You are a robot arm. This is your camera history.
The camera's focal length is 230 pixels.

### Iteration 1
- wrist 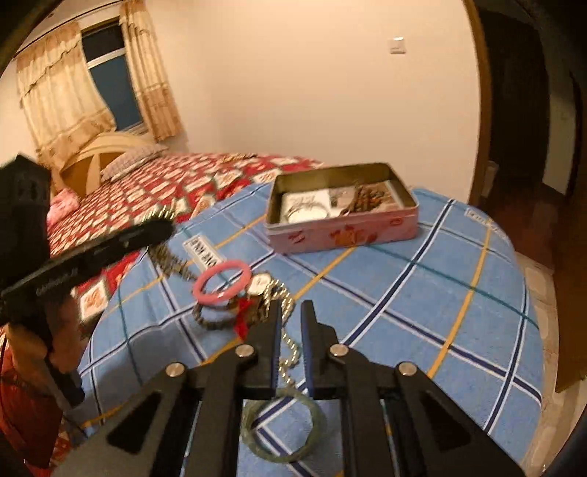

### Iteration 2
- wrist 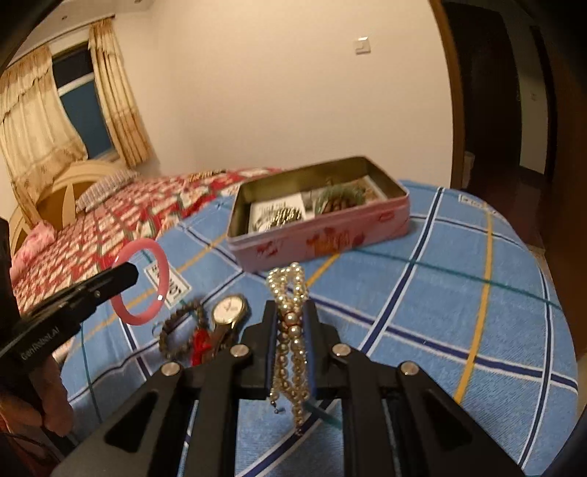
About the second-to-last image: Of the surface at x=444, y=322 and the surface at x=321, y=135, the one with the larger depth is the surface at x=321, y=135.
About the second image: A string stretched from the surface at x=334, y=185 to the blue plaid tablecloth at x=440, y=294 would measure 24.0 cm.
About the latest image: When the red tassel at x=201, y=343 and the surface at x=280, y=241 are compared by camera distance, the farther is the surface at x=280, y=241.
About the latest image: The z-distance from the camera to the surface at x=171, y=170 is 207.0 cm.
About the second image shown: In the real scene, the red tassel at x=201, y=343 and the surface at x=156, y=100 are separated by 245.5 cm, point to point.
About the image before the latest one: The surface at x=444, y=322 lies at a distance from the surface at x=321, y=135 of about 151.3 cm.
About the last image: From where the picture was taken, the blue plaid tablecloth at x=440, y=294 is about 15.4 cm away.
